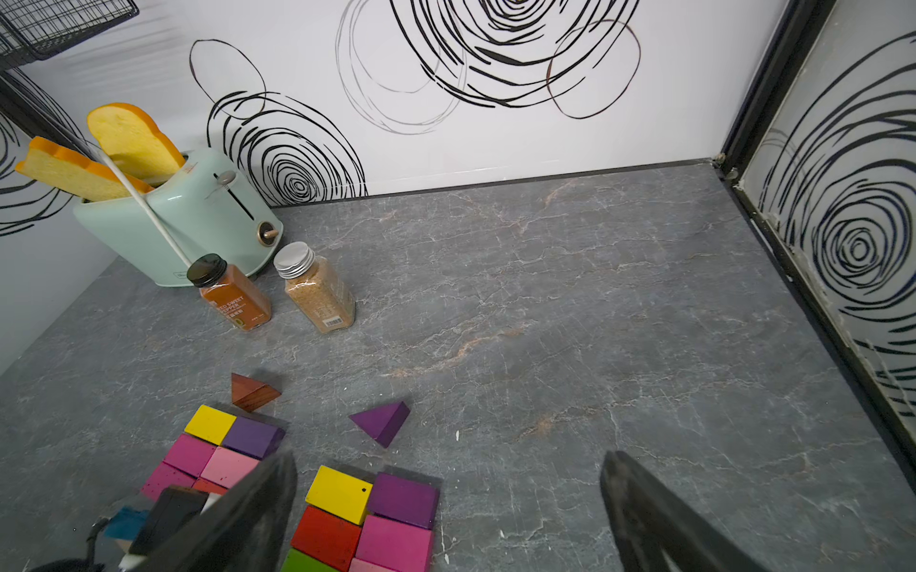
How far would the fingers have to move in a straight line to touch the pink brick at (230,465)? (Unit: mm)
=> ~352 millimetres
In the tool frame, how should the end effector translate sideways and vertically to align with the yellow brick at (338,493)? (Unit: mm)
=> 103 millimetres to the left and 206 millimetres down
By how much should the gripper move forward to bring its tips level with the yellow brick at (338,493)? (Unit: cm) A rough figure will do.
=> ~12 centimetres
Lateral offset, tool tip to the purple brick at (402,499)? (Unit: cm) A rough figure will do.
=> 4 centimetres to the left
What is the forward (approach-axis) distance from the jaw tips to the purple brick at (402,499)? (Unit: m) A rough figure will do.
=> ~0.11 metres
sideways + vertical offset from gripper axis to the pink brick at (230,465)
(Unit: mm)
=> 229 millimetres to the left and 218 millimetres down
